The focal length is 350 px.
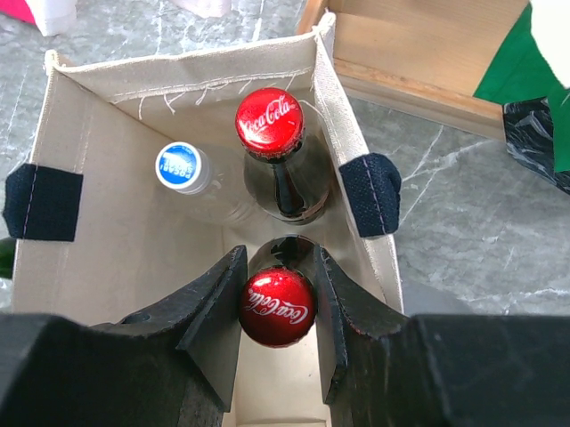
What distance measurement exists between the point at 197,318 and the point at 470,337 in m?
0.06

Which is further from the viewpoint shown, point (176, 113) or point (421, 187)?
point (421, 187)

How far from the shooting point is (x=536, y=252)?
39.5 cm

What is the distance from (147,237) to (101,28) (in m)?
0.34

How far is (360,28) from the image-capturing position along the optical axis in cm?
42.2

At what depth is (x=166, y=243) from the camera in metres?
0.31

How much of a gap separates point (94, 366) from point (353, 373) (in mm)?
23

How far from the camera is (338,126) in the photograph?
0.555 feet

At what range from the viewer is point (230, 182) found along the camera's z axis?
25.2 centimetres

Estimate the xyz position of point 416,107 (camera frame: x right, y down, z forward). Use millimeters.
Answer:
(140, -118, 393)

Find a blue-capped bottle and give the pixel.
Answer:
[181,166]

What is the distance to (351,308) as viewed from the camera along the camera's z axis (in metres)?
0.09

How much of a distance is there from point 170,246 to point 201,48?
0.27 metres

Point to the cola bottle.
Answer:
(276, 307)

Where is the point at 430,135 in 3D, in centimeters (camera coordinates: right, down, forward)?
(16.4, -9.0, 41.3)

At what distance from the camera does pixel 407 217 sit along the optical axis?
407mm

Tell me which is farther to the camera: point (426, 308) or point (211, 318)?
point (426, 308)

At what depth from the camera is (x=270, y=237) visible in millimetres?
408

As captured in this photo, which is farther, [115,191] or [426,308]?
[426,308]
